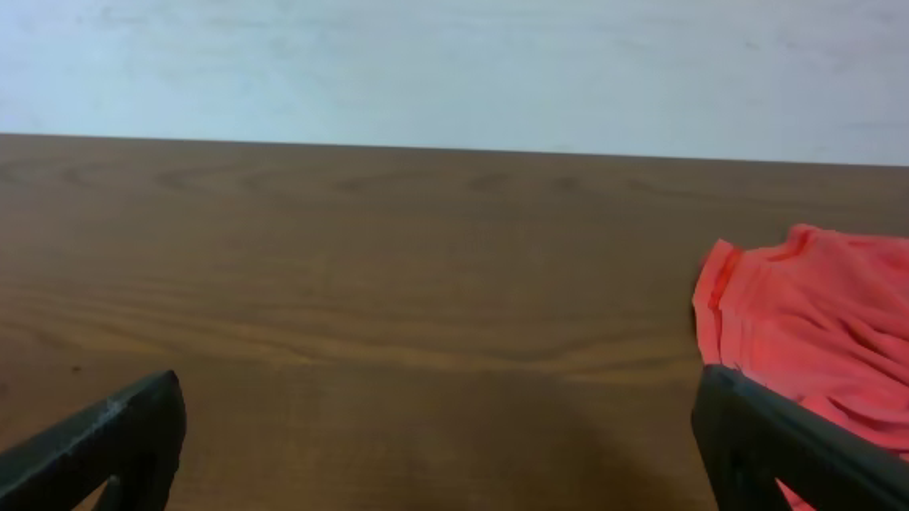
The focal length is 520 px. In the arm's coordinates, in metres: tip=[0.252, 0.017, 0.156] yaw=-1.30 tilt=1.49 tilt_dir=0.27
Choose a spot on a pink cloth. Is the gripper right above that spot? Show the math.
Pink cloth: at (825, 305)
Spot straight below the gripper: below the image
Gap right in the image ~ 0.264 m
Gap up in the image ~ 0.216 m
Image right, in the arm's axes = (cos(yaw), sin(yaw)) = (cos(-1.30), sin(-1.30)) = (0.267, -0.964)
Image up, in the arm's axes = (-sin(yaw), cos(yaw)) = (0.964, 0.267)
Move = gap right * image right + gap up * image up = 0.264 * (0.267, -0.964) + 0.216 * (0.964, 0.267) = (0.279, -0.197) m
Target = tip + move = (0.252, 0.017) + (0.279, -0.197) = (0.531, -0.180) m
Distance to move = sqrt(0.279**2 + (-0.197)**2) = 0.342 m
Lined up (within 0.02 m)? 0.342 >= 0.02, so no
